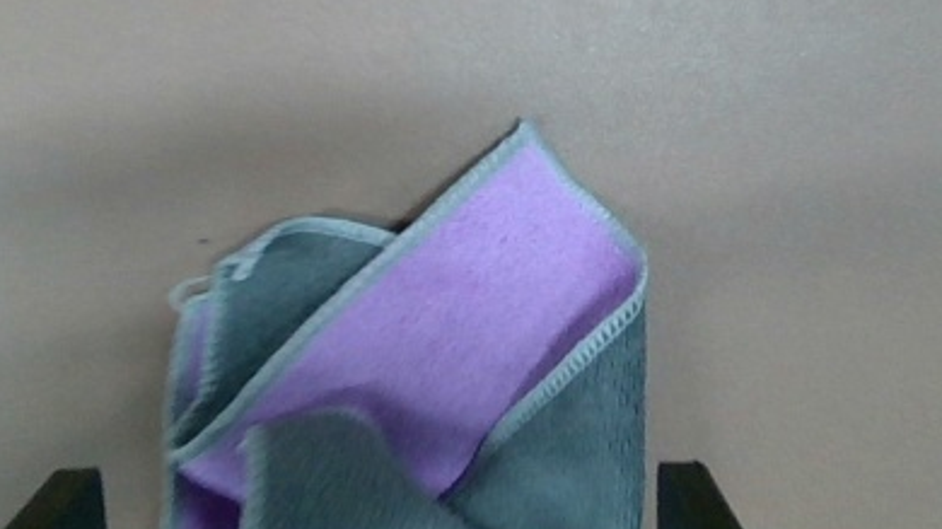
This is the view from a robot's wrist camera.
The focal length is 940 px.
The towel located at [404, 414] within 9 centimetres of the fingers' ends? No.
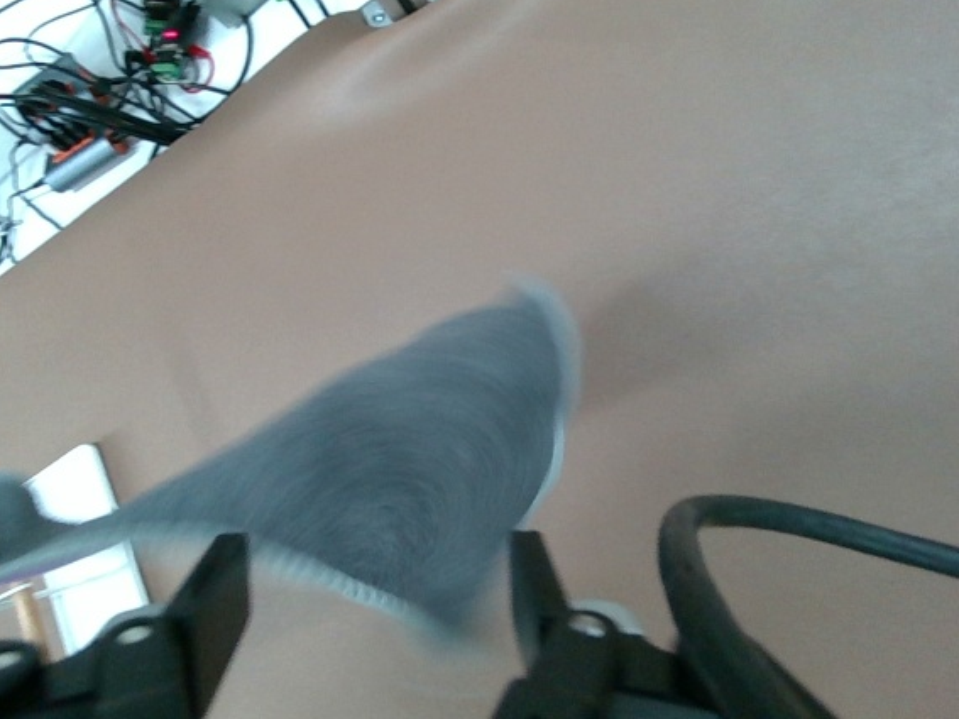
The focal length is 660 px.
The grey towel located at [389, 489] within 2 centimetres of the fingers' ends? No.
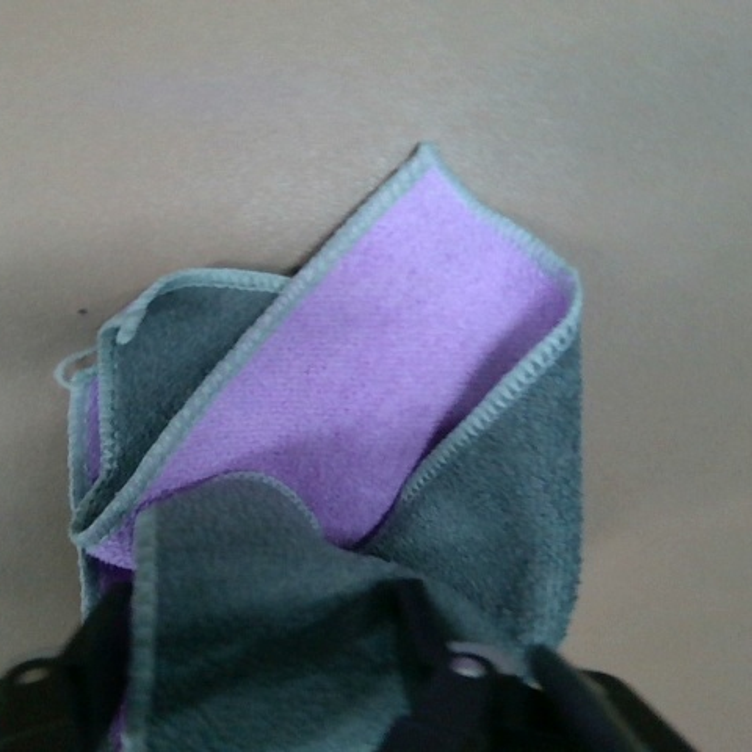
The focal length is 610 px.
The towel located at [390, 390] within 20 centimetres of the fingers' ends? Yes.
